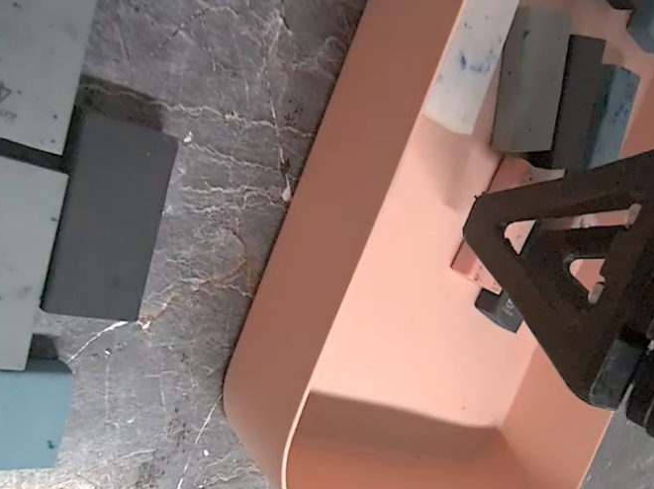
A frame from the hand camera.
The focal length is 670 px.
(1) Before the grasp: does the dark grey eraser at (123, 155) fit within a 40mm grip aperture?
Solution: Yes
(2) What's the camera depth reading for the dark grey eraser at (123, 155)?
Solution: It's roughly 152mm from the lens.
